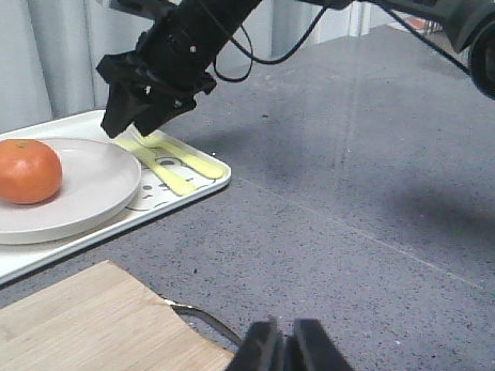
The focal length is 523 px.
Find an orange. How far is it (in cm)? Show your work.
Location: (22, 171)
Opposite edges: (22, 139), (22, 204)
Size in pixels = 204 - 139 = 65 px
True size ≈ 6.3 cm
Distance = focal length · true size / size in pixels = 523 · 6.3 / 65 = 50.7 cm
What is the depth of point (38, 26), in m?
0.689
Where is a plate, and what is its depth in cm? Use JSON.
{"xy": [103, 187], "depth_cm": 57.1}
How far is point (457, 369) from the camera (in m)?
0.386
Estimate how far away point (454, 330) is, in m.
0.418
